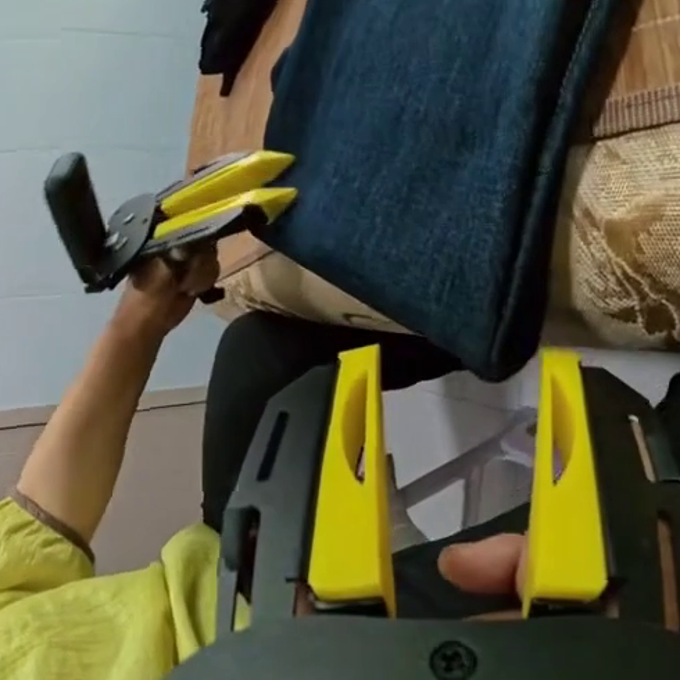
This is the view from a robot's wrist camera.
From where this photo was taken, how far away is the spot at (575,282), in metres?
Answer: ~0.192 metres
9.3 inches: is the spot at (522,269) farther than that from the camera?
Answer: No
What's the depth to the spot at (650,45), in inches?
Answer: ~4.5 inches
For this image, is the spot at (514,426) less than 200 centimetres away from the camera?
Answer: Yes
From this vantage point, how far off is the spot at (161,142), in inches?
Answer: ~75.3 inches
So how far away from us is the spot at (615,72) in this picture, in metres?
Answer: ~0.133 metres
